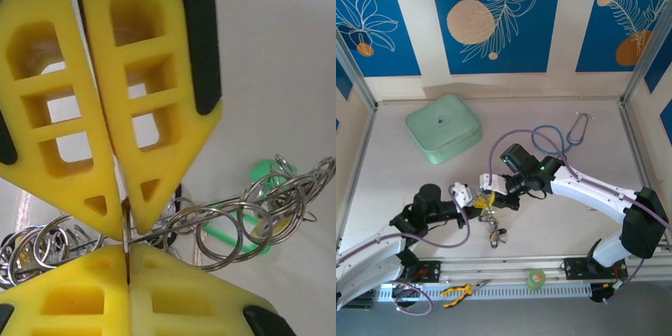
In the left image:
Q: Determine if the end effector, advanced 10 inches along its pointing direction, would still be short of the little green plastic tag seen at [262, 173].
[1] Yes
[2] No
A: 2
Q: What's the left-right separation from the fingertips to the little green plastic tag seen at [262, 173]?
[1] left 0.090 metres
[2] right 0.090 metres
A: 2
